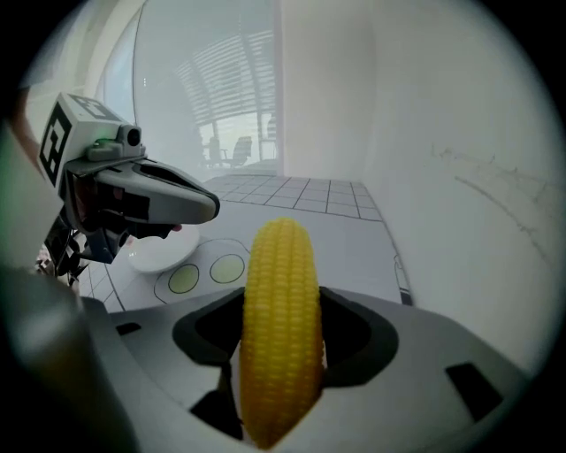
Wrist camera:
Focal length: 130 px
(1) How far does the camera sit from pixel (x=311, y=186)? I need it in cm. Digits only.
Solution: 37.4
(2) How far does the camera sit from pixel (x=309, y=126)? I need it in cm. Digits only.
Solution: 35.1
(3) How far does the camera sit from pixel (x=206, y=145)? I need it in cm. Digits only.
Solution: 50.7
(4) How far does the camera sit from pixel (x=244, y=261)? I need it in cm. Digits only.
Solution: 16.6
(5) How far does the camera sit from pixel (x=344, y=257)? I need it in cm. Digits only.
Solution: 16.4
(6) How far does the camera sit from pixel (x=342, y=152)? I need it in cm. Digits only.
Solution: 36.4
